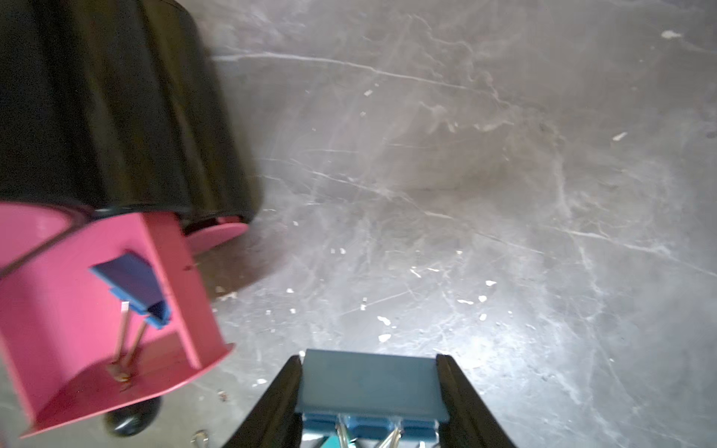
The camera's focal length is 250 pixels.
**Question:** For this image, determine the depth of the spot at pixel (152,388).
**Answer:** 16.2 cm

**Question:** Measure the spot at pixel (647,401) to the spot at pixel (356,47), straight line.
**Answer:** 33.5 cm

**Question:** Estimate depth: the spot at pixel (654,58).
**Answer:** 17.2 cm

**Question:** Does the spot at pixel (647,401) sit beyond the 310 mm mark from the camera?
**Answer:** no

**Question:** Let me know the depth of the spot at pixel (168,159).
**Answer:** 16.7 cm

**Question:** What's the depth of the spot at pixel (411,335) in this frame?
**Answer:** 21.2 cm

